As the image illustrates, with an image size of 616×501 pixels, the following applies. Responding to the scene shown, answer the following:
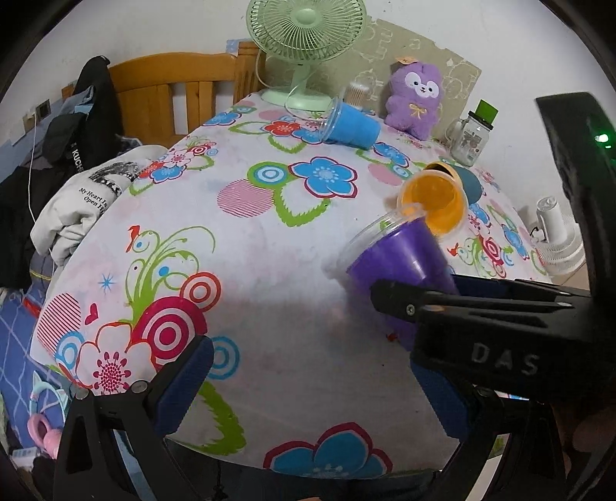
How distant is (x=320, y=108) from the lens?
1.432 ft

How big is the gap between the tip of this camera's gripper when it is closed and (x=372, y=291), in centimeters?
4.2

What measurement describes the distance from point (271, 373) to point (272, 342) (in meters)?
0.020

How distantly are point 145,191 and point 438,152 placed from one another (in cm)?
58.3

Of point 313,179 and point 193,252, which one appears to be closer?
point 193,252

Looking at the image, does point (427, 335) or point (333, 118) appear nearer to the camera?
point (427, 335)

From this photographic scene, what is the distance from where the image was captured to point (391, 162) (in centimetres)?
34.0

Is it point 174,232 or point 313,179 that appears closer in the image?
point 174,232

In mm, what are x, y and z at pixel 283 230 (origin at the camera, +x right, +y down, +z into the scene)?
(-23, -33, 203)

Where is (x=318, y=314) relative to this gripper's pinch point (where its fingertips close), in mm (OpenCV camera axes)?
(6, -3, 33)

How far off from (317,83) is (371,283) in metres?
0.620

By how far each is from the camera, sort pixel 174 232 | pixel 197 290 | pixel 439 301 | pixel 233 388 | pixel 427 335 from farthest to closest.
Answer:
pixel 174 232 > pixel 197 290 > pixel 233 388 > pixel 439 301 > pixel 427 335

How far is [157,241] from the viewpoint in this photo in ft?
0.554

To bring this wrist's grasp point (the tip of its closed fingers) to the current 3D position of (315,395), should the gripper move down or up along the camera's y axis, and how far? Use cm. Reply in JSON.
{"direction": "down", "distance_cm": 4.2}

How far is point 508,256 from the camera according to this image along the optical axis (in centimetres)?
27.3

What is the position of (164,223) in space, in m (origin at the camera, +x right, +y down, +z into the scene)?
(-0.130, -0.041, 0.181)

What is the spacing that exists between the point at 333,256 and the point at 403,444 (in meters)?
0.156

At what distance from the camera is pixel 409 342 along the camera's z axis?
142 millimetres

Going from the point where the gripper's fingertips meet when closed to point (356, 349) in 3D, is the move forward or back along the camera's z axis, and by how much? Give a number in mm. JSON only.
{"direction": "forward", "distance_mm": 23}

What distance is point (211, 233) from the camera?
185mm

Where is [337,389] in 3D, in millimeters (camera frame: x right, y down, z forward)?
(17, 75, 134)

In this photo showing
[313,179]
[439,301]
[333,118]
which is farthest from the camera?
[333,118]

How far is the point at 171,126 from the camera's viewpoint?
589 millimetres

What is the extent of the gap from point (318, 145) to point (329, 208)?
5.85 inches

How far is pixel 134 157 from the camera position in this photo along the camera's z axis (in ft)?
1.338

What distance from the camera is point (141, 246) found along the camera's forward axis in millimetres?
162
